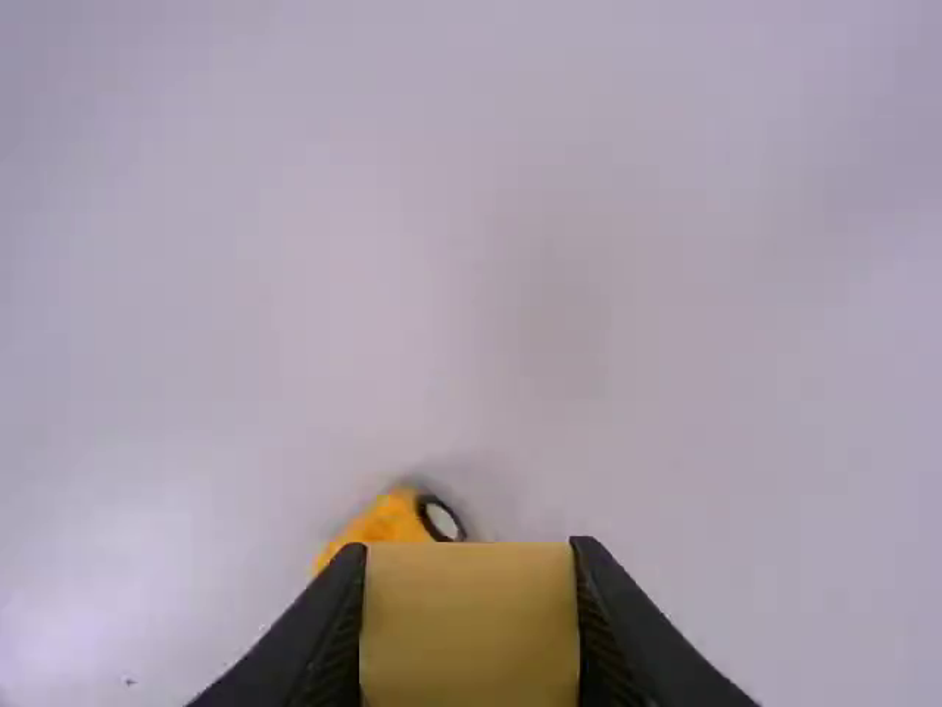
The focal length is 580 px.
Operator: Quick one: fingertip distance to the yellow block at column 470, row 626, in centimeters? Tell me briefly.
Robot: 1.3 centimeters in a straight line.
